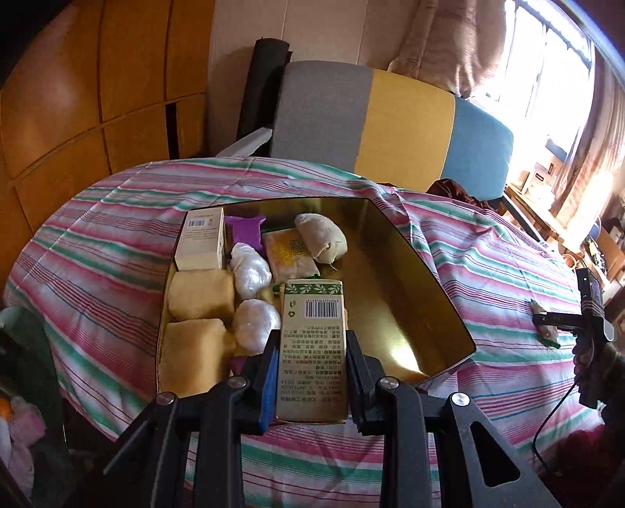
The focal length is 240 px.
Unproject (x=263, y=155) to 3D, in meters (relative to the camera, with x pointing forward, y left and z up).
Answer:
(0.970, 0.210, 0.530)

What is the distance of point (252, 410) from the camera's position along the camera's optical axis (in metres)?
0.067

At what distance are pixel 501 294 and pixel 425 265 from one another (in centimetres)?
22.3

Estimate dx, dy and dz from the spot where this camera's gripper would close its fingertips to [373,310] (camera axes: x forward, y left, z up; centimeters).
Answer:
(14.2, -7.3, -0.8)

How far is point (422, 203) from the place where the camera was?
46.7cm

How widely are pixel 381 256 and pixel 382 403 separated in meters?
0.289

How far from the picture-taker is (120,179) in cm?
46.3

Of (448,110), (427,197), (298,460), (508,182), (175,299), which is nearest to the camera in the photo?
(298,460)

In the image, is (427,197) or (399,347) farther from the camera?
(427,197)

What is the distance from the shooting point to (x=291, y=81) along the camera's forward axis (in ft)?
2.549

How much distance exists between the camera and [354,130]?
0.847 metres

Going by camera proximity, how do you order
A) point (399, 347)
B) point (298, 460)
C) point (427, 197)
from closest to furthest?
1. point (298, 460)
2. point (399, 347)
3. point (427, 197)

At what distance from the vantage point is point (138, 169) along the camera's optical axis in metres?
0.509

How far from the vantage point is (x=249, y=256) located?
0.260 meters

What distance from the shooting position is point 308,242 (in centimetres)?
29.7

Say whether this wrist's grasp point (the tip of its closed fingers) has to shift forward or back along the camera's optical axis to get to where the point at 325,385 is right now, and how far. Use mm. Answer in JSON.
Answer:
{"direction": "back", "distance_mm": 38}

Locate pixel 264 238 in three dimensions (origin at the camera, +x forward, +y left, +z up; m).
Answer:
(0.316, 0.062, 0.046)

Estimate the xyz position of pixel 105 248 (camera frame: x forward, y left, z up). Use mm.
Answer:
(289, 340, 41)

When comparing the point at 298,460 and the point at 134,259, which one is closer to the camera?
the point at 298,460

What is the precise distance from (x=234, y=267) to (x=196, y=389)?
14.4 cm

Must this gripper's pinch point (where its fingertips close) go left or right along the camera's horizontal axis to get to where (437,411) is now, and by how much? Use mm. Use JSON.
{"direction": "right", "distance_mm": 43}

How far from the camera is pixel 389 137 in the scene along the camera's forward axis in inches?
32.86

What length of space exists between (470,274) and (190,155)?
1304 mm

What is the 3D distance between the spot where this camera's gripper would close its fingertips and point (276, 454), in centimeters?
11.7

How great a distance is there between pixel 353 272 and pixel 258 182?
286 millimetres

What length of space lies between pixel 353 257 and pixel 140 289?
0.293m

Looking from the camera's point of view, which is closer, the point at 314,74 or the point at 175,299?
the point at 175,299
